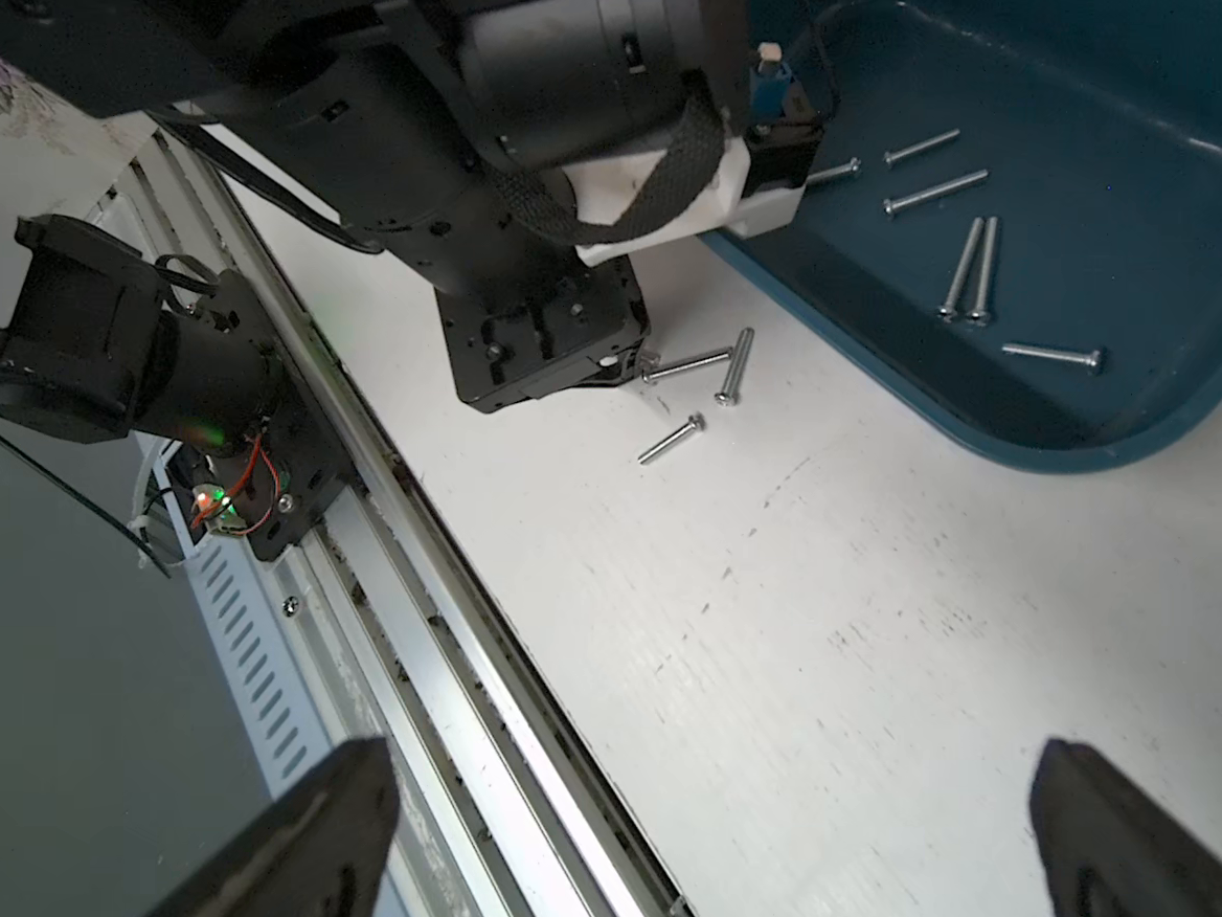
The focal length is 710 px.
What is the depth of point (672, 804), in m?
0.274
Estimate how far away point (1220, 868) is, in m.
0.070
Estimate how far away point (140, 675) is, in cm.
40.5
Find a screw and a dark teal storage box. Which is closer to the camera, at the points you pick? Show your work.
Screw: pixel (738, 359), depth: about 31.7 cm
Dark teal storage box: pixel (1184, 106), depth: about 26.7 cm
Comparison: 26.7 < 31.7
Answer: dark teal storage box
